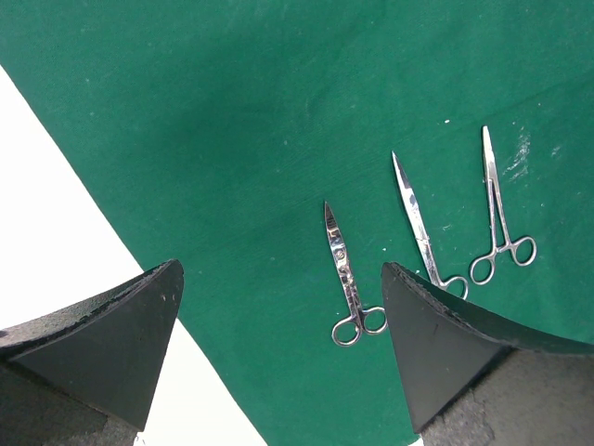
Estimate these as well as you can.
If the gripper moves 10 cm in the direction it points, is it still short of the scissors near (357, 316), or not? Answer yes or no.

no

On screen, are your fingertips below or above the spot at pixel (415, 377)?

above

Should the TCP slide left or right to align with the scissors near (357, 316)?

right

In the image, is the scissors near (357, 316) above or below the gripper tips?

below

